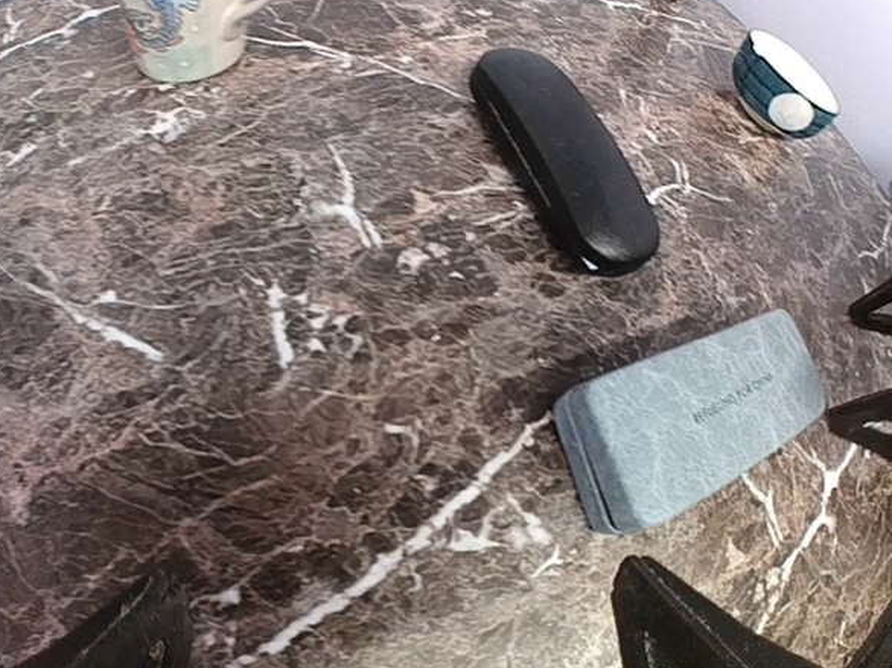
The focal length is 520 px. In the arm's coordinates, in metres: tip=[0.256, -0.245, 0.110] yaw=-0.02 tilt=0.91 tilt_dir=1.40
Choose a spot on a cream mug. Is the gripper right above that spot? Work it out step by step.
Cream mug: pixel (183, 6)
Going straight down, the gripper lands at: (353, 585)
Offset right in the image ≈ -0.106 m
Offset up in the image ≈ 0.260 m
Image right, in the arm's axes = (cos(yaw), sin(yaw)) = (cos(-0.02), sin(-0.02)) = (1.000, -0.020)
Image up, in the arm's axes = (-sin(yaw), cos(yaw)) = (0.020, 1.000)
Move = offset right × image right + offset up × image up = -0.106 × (1.000, -0.020) + 0.260 × (0.020, 1.000) = (-0.101, 0.262) m
Goal = tip + move = (0.256, -0.245) + (-0.101, 0.262) = (0.155, 0.017) m
Length of the move = √((-0.101)² + 0.262²) = 0.281 m
Lined up (within 0.02 m)? 0.281 ≥ 0.02, so no
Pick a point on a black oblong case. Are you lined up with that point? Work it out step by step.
Black oblong case: pixel (567, 155)
Going straight down, the gripper lands at: (353, 585)
Offset right in the image ≈ 0.101 m
Offset up in the image ≈ 0.196 m
Image right, in the arm's axes = (cos(yaw), sin(yaw)) = (cos(-0.02), sin(-0.02)) = (1.000, -0.020)
Image up, in the arm's axes = (-sin(yaw), cos(yaw)) = (0.020, 1.000)
Move = offset right × image right + offset up × image up = 0.101 × (1.000, -0.020) + 0.196 × (0.020, 1.000) = (0.105, 0.194) m
Goal = tip + move = (0.256, -0.245) + (0.105, 0.194) = (0.361, -0.051) m
Length of the move = √(0.105² + 0.194²) = 0.221 m
Lined up (within 0.02 m)? 0.221 ≥ 0.02, so no
